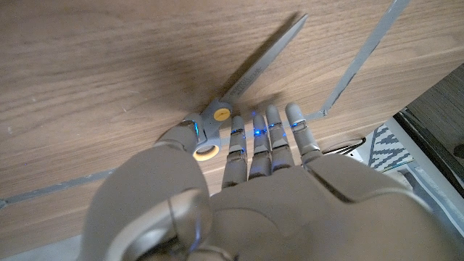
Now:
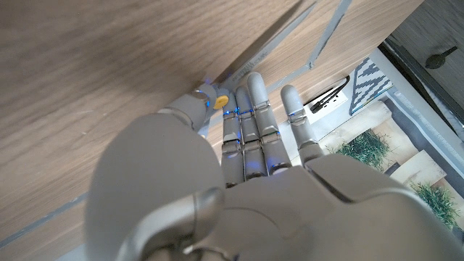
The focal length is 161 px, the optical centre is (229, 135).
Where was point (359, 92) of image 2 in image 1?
[377, 158]
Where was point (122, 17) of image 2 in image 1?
[185, 29]
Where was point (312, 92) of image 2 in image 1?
[326, 143]
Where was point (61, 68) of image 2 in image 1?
[133, 53]
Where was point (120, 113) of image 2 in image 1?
[157, 102]
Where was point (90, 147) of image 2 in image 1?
[123, 125]
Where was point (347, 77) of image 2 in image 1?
[363, 138]
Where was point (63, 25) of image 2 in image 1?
[148, 25]
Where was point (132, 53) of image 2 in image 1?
[182, 56]
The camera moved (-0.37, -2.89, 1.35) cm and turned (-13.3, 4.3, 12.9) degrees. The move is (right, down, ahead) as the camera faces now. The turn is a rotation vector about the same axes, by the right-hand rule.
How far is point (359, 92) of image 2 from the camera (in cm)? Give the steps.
Same point in image 1: (377, 158)
Lens distortion: small
Corrected for the turn = (377, 158) rotated by (13.3, -4.3, -12.9) degrees = (356, 90)
Shift in x = 356 - 359 = -3 px, too small to triangulate
Depth ≈ 55.6 cm
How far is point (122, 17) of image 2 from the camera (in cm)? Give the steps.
Same point in image 1: (185, 29)
Lens distortion: small, but non-square pixels can throw off triangulation
Depth ≈ 7.6 cm
